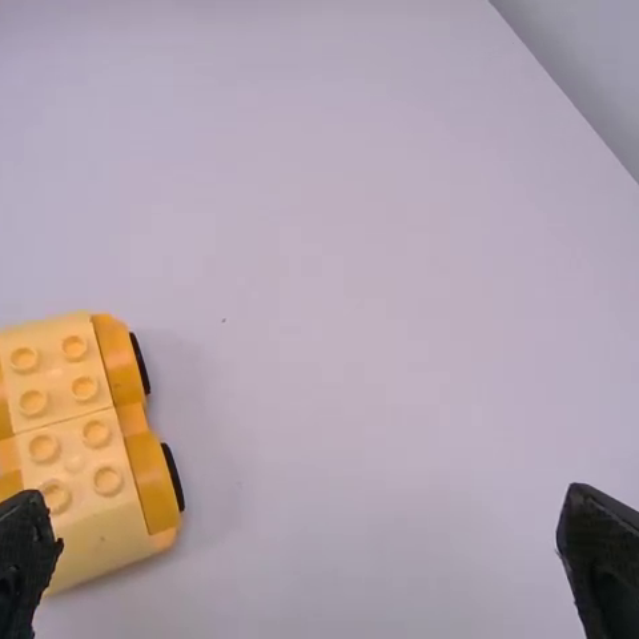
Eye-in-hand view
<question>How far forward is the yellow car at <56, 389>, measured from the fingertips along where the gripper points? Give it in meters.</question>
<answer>approx. 0.077 meters</answer>
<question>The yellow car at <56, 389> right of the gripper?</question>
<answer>nope</answer>
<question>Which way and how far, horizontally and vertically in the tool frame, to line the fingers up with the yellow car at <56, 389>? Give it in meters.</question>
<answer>0.083 meters to the left, 0.022 meters down</answer>
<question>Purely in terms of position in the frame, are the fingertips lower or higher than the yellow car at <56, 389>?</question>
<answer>lower</answer>
